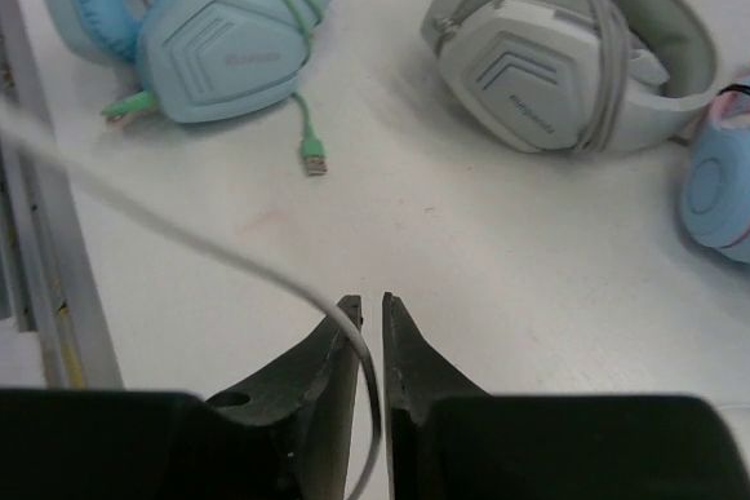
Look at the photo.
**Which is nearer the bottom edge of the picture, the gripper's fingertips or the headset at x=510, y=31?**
the gripper's fingertips

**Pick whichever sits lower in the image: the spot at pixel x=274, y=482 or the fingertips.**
the spot at pixel x=274, y=482

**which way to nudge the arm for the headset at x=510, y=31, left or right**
right

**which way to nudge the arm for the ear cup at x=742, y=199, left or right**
right

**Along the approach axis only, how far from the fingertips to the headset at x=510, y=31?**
7.6 inches

